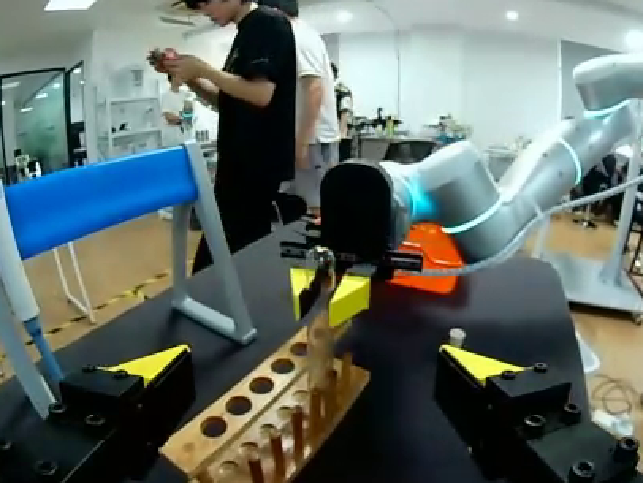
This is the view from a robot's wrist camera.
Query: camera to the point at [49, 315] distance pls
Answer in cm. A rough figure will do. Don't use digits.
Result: One hundred sixty centimetres.
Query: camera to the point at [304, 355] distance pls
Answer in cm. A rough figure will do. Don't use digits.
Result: Thirty-three centimetres.
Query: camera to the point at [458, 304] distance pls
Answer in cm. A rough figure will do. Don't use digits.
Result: Fifty-three centimetres.
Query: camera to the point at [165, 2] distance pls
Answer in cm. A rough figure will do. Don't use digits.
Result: Two hundred ninety-four centimetres.
